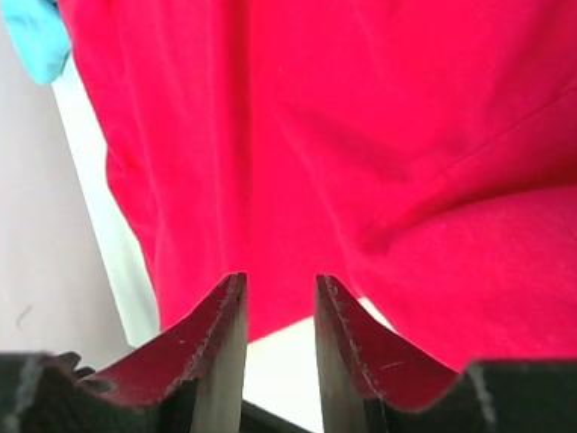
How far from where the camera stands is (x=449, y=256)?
0.217 meters

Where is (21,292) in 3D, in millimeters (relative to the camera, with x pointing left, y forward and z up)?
(387, 860, -111)

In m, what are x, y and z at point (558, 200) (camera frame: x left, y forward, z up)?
(-0.078, 0.171, 0.005)

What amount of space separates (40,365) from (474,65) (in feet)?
0.587

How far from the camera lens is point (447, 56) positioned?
19.7cm

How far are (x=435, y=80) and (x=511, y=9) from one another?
4.0 cm

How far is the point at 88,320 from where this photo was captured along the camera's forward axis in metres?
0.902

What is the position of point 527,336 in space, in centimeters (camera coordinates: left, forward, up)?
(-8.0, 20.0, -4.0)

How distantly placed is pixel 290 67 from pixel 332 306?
18.4 centimetres

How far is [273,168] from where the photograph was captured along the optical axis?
336 millimetres

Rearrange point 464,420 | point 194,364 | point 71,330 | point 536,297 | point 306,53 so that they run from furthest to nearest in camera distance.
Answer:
1. point 71,330
2. point 306,53
3. point 536,297
4. point 194,364
5. point 464,420

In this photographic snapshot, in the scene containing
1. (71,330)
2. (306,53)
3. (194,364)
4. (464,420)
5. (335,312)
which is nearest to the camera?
(464,420)

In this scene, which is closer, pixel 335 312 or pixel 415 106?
pixel 335 312

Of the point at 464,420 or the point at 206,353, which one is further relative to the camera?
the point at 206,353

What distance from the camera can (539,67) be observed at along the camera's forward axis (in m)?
0.168

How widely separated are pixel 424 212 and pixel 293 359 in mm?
199

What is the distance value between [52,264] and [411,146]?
769 millimetres

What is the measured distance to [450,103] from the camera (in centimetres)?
20.3

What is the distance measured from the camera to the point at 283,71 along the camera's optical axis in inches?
11.48

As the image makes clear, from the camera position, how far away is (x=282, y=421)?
43.2 centimetres

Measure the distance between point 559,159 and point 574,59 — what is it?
0.095 feet

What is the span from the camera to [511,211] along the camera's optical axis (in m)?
0.187

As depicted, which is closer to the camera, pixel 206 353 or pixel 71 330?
pixel 206 353
